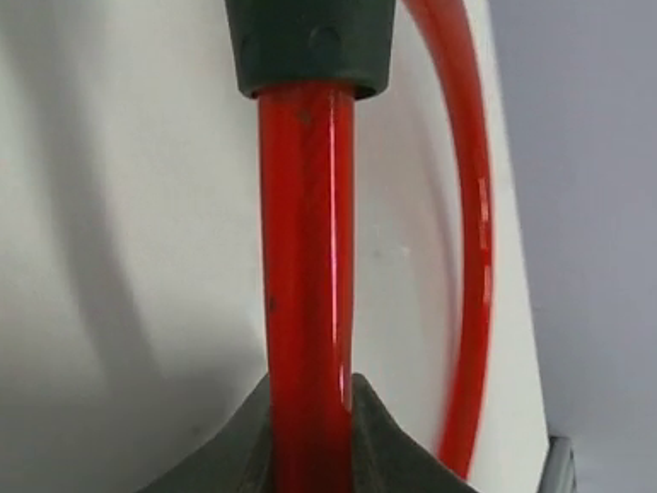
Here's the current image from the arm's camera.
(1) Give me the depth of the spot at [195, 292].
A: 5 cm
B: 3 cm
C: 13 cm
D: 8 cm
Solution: C: 13 cm
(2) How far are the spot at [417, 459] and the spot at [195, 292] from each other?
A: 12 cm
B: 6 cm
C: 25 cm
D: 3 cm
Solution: B: 6 cm
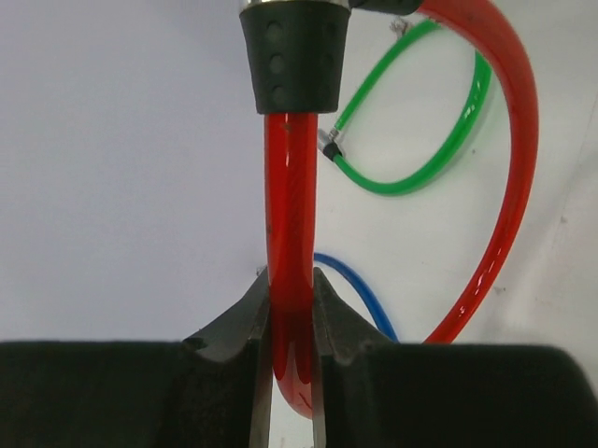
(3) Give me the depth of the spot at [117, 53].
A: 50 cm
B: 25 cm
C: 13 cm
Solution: A: 50 cm
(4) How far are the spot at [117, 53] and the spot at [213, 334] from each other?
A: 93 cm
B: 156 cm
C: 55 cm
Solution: C: 55 cm
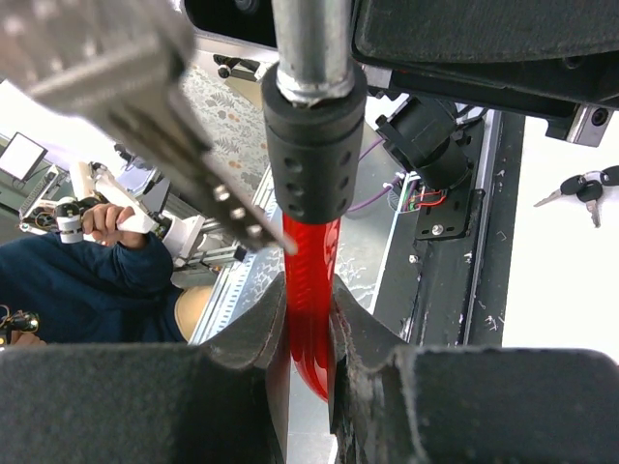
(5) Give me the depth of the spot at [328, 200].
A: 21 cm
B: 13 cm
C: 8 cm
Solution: C: 8 cm
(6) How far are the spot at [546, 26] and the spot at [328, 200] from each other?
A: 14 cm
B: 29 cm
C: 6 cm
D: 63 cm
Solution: C: 6 cm
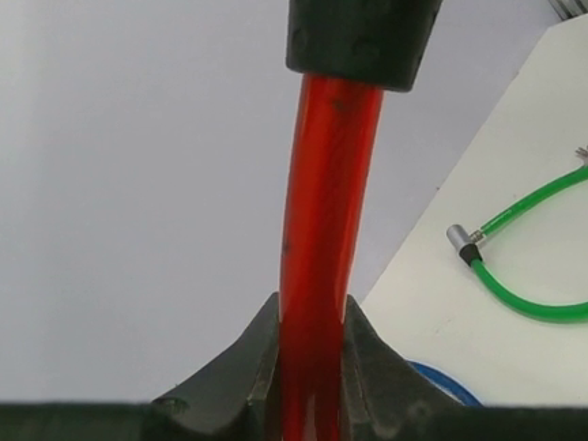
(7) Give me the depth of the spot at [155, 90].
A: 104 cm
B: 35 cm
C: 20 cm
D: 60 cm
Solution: D: 60 cm
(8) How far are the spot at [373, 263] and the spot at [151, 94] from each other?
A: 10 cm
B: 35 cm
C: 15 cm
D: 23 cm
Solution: B: 35 cm
